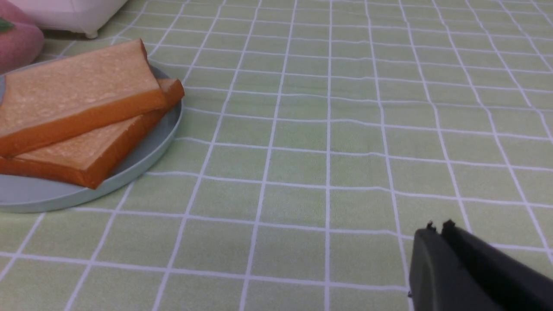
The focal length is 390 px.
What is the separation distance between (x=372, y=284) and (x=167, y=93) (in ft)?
0.668

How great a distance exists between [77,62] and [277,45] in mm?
204

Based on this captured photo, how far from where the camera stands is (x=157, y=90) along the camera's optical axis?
278 mm

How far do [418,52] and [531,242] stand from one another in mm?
249

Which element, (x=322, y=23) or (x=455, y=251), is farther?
(x=322, y=23)

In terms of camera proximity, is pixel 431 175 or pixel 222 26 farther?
pixel 222 26

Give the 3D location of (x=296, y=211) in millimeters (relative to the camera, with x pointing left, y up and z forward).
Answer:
(-8, -34, 268)

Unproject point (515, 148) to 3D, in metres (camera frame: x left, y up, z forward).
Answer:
(-0.186, 0.011, 0.318)

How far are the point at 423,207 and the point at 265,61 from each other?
0.230 meters

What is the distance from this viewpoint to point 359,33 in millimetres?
463

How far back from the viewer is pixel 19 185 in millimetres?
276

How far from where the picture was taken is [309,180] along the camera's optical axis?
0.290 metres

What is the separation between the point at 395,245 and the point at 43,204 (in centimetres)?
22.9

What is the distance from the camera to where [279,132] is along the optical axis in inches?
12.99

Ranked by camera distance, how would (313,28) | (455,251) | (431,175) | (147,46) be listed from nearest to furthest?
(455,251) → (431,175) → (147,46) → (313,28)

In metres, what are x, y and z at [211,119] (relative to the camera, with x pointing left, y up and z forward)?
(0.065, 0.038, 0.343)

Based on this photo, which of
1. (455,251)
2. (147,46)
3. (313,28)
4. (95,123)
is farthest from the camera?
(313,28)

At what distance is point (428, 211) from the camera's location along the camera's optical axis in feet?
0.884

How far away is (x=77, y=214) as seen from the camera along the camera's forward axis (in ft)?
0.865

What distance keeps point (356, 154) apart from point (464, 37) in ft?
0.832

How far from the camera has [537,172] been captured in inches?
11.76

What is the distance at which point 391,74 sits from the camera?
39.8 centimetres

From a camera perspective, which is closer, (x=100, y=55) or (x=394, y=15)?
(x=100, y=55)
